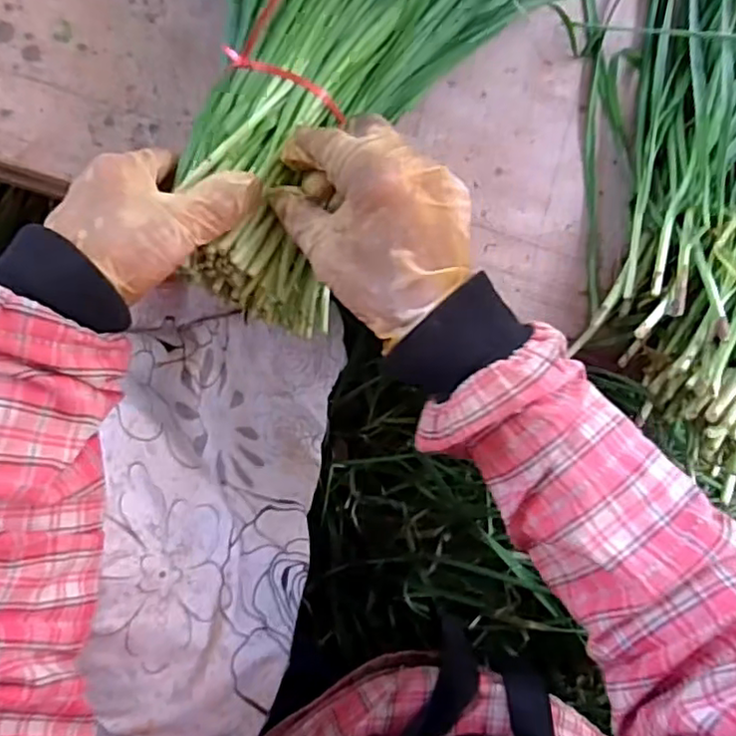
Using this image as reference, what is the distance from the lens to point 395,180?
27.9 cm

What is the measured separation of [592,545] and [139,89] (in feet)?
1.281

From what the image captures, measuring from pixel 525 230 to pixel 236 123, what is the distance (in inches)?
7.95

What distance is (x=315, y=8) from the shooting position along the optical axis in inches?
14.07

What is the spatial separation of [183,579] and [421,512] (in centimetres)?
32.0

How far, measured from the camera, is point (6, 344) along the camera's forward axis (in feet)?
0.886

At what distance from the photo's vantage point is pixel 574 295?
1.418 ft

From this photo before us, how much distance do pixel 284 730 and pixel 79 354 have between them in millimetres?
270

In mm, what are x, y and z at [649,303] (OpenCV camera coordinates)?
(176, -38, 393)

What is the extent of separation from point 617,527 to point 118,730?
291 millimetres

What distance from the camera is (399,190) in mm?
280

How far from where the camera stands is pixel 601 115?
1.488ft

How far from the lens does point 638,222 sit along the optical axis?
42.0 cm

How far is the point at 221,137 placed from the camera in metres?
0.340

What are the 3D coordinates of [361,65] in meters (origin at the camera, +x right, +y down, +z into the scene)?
(-0.003, -0.167, 0.369)

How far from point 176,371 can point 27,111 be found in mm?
186

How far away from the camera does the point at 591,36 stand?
460 millimetres

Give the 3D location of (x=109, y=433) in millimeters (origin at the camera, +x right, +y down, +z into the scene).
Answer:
(-138, 37, 348)
